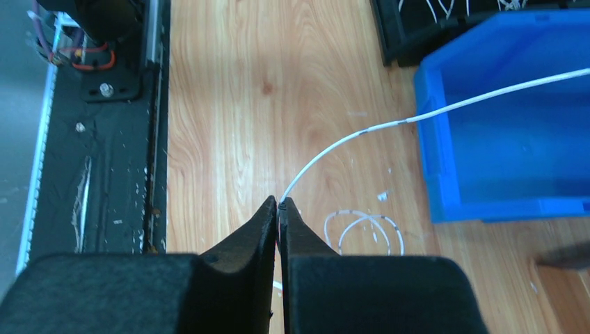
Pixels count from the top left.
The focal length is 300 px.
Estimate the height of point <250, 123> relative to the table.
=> around 0 mm
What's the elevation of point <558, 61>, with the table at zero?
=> around 67 mm
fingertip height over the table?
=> around 159 mm
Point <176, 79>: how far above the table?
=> around 0 mm
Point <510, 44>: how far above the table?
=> around 91 mm
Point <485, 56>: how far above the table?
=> around 76 mm
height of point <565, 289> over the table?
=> around 27 mm
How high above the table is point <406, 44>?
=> around 50 mm
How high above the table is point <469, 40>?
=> around 92 mm
